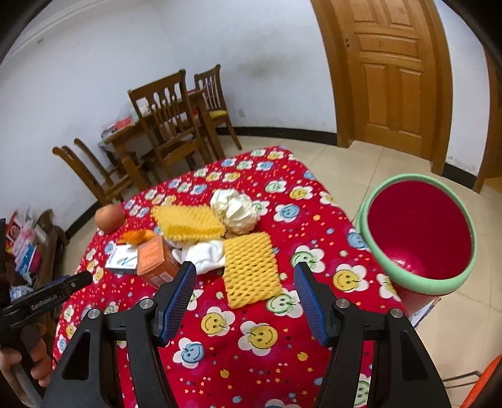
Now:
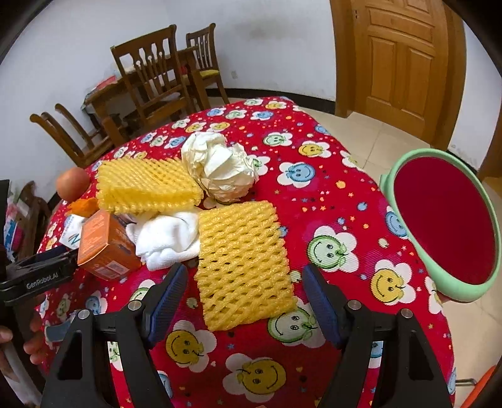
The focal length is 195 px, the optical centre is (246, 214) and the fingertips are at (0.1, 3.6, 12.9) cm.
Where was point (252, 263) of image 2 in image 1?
[255, 268]
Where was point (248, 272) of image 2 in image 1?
[253, 273]
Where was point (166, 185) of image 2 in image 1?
[202, 223]
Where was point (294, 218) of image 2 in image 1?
[283, 242]
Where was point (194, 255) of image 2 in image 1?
[222, 264]
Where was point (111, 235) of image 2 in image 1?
[165, 254]
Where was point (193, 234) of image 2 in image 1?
[221, 253]
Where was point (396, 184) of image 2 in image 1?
[373, 209]
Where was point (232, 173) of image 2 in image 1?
[243, 216]
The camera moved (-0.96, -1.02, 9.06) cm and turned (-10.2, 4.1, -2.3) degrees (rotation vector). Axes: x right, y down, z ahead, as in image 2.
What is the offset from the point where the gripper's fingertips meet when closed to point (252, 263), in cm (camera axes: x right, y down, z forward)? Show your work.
In image 1: (255, 268)
Lens distortion: small
With the camera's turn undone = (255, 268) rotated by (10.2, -4.1, 2.3) degrees = (240, 232)
Parallax in y = 232 - 263 = -31 px
Pixels from centre = 232 - 214 = 18 px
Depth = (focal length * move down - pixels from centre * move ahead) / parallax = (195 * (-1.02) - 18 * 9.06) / (-31) = (-198.9 - 163.08) / (-31) = -361.98 / (-31) = 11.7 cm
Right of the camera = (x - centre x) * depth / focal length = (252 - 246) * 11.7 / 195 = 0.4 cm
Down from the camera = (y - centre y) * depth / focal length = (263 - 214) * 11.7 / 195 = 2.9 cm
Offset = (right, down, depth) - fingertips = (0.4, 2.9, 11.7) - (0.1, 3.6, 12.9) = (0.3, -0.7, -1.2) cm
If I closed now, would that point be between the fingertips? yes
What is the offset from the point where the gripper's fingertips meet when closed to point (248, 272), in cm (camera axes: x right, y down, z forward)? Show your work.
In image 1: (253, 273)
Lens distortion: small
With the camera's turn undone = (253, 273) rotated by (10.2, -4.1, 2.3) degrees = (237, 237)
Parallax in y = 237 - 272 = -35 px
Pixels from centre = 237 - 214 = 23 px
Depth = (focal length * move down - pixels from centre * move ahead) / parallax = (195 * (-1.02) - 23 * 9.06) / (-35) = (-198.9 - 208.38) / (-35) = -407.28 / (-35) = 11.6 cm
Right of the camera = (x - centre x) * depth / focal length = (248 - 246) * 11.6 / 195 = 0.1 cm
Down from the camera = (y - centre y) * depth / focal length = (272 - 214) * 11.6 / 195 = 3.5 cm
Offset = (right, down, depth) - fingertips = (0.1, 3.5, 11.6) - (0.1, 3.6, 12.9) = (0.0, -0.1, -1.3) cm
If I closed now, would that point be between the fingertips? yes
